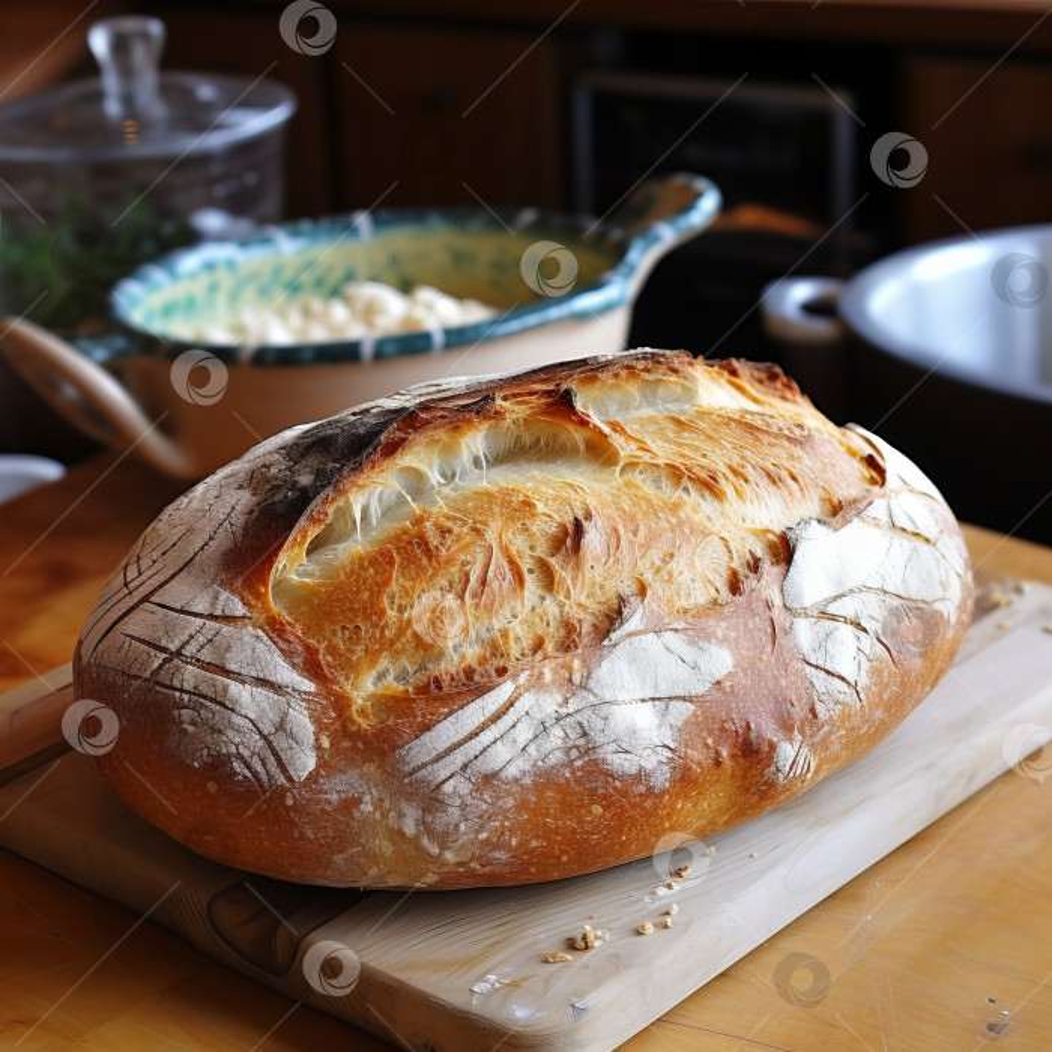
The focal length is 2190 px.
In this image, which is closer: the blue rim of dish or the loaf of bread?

The loaf of bread, by the look of it.

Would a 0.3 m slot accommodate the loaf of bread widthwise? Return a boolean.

True

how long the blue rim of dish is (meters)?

It comes to about 0.297 m.

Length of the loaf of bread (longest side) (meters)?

It's about 0.291 m long.

